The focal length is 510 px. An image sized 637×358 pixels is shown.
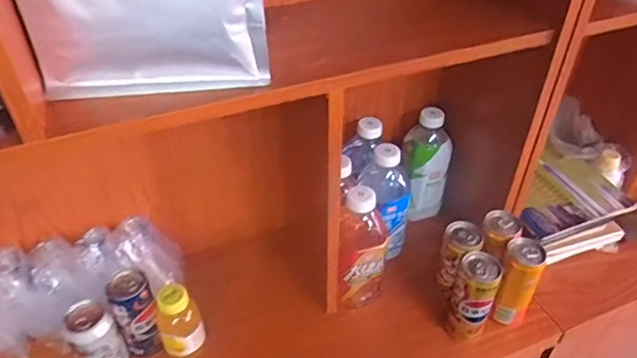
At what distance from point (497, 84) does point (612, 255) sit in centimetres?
39.0

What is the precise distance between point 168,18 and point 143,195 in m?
0.38

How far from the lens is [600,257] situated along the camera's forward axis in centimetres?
87.6

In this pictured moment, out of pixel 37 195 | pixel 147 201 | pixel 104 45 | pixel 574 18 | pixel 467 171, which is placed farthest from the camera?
pixel 467 171

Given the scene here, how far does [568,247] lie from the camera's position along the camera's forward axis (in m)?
0.87

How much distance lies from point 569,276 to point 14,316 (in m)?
0.86

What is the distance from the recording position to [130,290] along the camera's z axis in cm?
67.4

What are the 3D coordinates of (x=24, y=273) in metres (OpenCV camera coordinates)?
(-0.410, 0.131, 0.706)

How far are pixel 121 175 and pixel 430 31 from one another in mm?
510

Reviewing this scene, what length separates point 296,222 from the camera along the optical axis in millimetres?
955

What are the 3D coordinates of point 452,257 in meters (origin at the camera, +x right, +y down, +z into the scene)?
(0.193, 0.114, 0.732)

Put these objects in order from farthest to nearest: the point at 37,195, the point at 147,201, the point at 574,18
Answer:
the point at 147,201 → the point at 37,195 → the point at 574,18

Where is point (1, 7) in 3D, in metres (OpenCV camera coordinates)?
(-0.290, -0.158, 0.464)

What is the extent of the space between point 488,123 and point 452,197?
0.23m

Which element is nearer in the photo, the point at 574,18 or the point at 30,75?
the point at 30,75

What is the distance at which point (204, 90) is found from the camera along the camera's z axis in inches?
20.98

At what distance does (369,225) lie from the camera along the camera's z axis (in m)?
0.71

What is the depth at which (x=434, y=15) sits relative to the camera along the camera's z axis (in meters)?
0.75

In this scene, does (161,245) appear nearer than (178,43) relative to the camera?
No

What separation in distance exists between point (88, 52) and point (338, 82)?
9.93 inches

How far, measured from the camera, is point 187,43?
0.50 m

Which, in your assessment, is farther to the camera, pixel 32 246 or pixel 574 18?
pixel 32 246

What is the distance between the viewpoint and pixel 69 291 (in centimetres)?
71.6
